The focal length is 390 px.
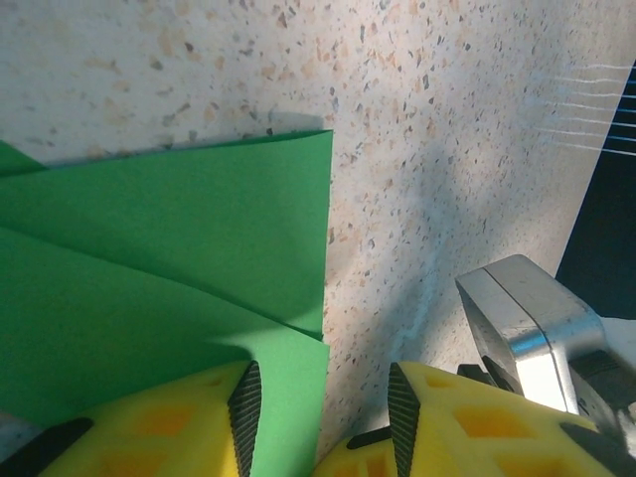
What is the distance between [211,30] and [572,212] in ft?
1.698

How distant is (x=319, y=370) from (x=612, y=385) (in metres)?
0.075

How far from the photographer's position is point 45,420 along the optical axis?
61mm

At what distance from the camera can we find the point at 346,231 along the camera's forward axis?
4.34 inches

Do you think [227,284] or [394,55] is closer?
[227,284]

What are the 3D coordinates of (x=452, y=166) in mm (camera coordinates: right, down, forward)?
(53, -28, 152)

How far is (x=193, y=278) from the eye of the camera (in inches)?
2.88

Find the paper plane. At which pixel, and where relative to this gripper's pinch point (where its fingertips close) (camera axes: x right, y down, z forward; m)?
(179,269), offset (-0.027, -0.028, -0.023)

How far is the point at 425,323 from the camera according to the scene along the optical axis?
18.7cm

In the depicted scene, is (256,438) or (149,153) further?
(256,438)

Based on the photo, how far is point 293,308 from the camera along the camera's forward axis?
0.100 m

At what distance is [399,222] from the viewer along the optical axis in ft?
0.437

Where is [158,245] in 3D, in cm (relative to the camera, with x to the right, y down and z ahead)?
(-2.7, 0.1, 6.6)

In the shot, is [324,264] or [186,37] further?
[324,264]

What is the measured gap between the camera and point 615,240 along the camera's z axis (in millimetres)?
554

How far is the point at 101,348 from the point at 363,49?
3.28 inches

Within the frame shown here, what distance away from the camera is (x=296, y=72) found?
7.9 centimetres

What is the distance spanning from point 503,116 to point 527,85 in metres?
0.030
